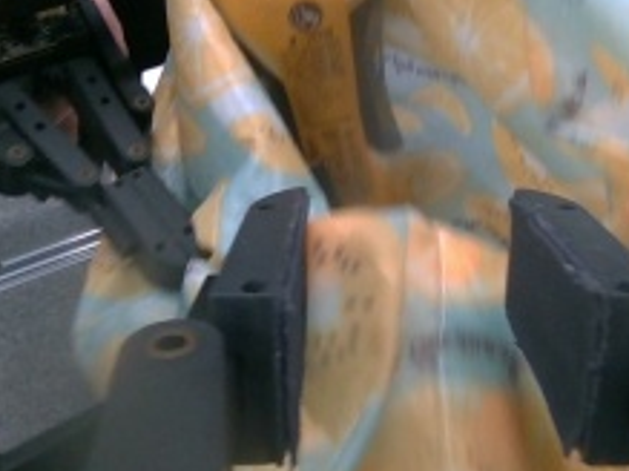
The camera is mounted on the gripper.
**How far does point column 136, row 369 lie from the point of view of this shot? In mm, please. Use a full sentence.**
By my estimate, point column 136, row 369 is 65 millimetres from the camera.

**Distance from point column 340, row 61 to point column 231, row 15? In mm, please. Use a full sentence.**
distance from point column 231, row 15 to point column 340, row 61 is roughly 40 millimetres

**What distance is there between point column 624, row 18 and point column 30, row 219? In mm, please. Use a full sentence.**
The vector from point column 624, row 18 to point column 30, row 219 has a length of 1526 millimetres.

